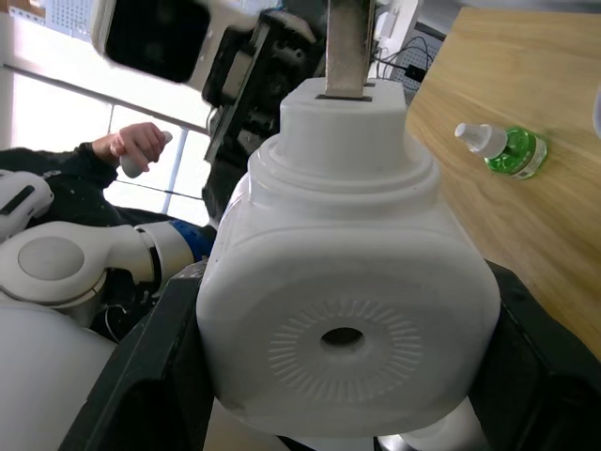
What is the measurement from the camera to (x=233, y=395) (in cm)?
7.7

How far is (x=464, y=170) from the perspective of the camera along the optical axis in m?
0.445

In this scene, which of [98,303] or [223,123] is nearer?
[223,123]

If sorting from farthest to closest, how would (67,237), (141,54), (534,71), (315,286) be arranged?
1. (534,71)
2. (67,237)
3. (141,54)
4. (315,286)

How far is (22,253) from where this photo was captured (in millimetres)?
259

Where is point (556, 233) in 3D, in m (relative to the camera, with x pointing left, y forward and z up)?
(-0.219, 0.309, -0.006)

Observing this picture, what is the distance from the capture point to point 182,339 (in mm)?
63

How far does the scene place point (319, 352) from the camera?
0.072m

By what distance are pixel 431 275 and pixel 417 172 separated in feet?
0.062

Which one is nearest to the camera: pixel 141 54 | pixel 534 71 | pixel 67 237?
pixel 141 54

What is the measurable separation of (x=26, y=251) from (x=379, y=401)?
282 millimetres

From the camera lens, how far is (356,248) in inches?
2.33

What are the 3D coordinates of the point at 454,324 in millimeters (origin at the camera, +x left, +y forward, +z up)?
(-28, 66, -18)

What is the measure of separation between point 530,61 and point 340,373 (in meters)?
0.440

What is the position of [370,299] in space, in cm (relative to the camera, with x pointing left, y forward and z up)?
(-1.2, 6.4, -1.3)

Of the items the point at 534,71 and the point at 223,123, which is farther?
the point at 534,71

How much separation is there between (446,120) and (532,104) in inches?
5.75

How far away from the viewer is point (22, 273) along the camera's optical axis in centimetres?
25.1

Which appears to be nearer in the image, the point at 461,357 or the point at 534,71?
the point at 461,357

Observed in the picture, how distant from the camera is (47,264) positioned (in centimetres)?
26.1

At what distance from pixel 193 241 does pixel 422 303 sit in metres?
0.311

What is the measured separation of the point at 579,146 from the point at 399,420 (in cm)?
33.3

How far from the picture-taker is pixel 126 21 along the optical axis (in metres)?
0.147
